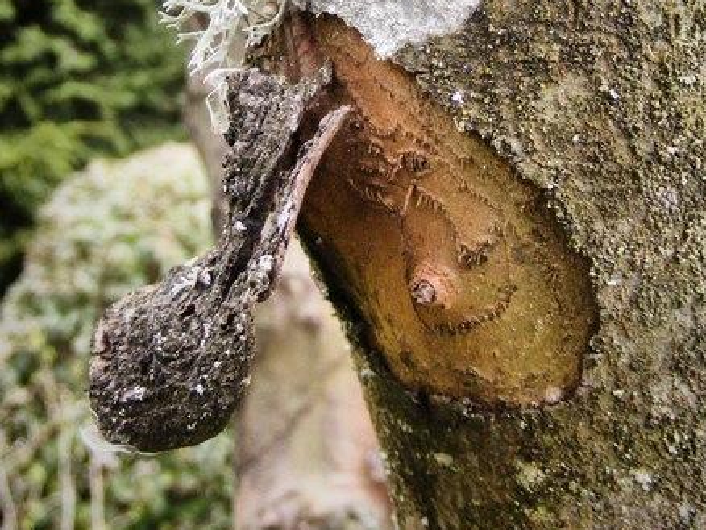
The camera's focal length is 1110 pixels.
Relative to the camera, point [271, 41] sits at a depth of 22.9cm.
The range from the camera to the knobby wood knot @ [218, 290] is 20.5cm.
The depth at point [271, 87] is 21.4cm.
